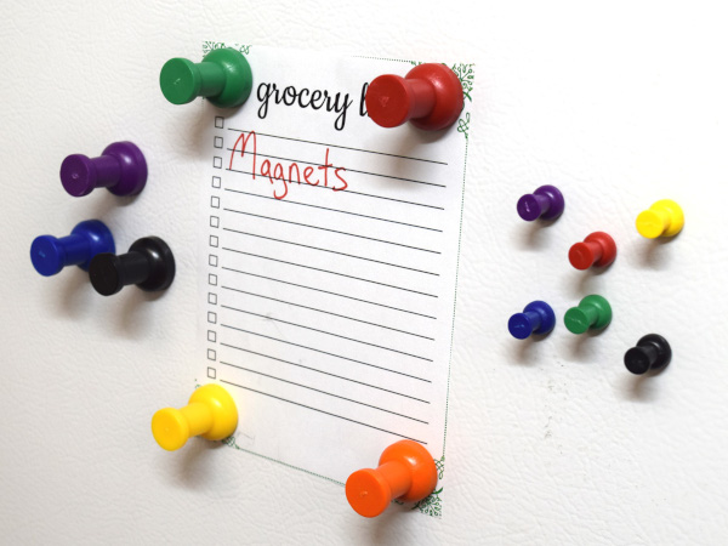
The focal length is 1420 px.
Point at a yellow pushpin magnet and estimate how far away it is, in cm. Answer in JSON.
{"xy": [197, 419], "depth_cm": 44.2}
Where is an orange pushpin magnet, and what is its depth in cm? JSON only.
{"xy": [392, 479], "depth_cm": 40.3}
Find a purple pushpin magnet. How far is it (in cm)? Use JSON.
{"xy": [106, 171], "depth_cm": 44.6}
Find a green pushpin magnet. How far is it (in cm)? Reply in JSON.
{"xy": [208, 79], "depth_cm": 41.7}
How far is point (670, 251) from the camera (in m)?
0.37
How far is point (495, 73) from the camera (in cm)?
38.7
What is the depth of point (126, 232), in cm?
46.6
